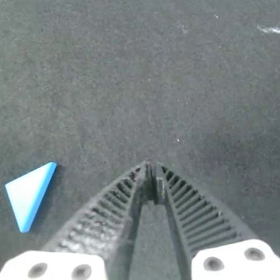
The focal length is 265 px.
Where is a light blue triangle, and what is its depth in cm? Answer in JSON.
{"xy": [30, 194], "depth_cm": 17.3}
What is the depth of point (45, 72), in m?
0.200
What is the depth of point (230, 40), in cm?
19.4
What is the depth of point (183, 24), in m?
0.199
